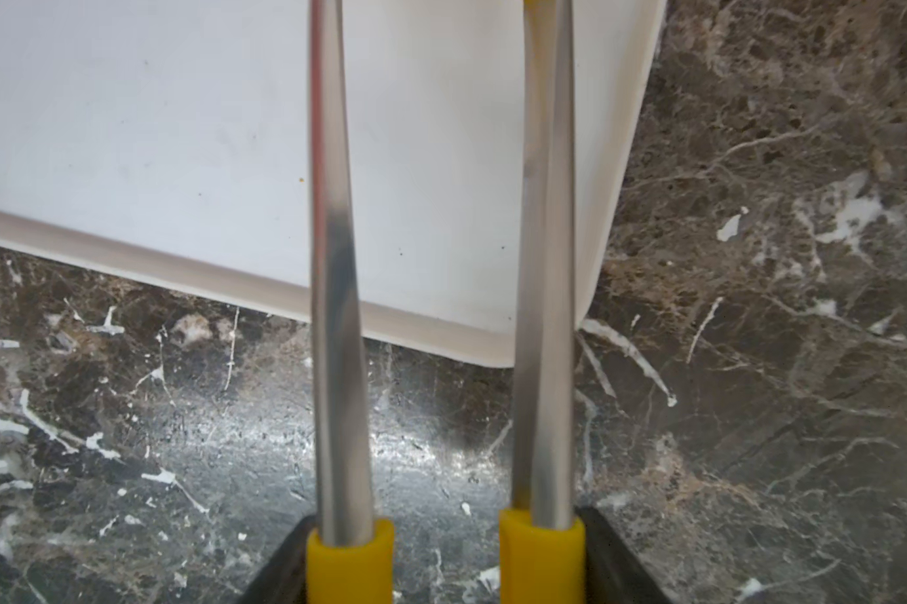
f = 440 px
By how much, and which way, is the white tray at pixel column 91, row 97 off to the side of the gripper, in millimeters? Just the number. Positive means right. -140
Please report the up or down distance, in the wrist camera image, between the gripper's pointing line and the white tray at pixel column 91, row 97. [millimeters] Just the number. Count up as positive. 72
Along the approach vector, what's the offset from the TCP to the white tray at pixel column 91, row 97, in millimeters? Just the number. 117
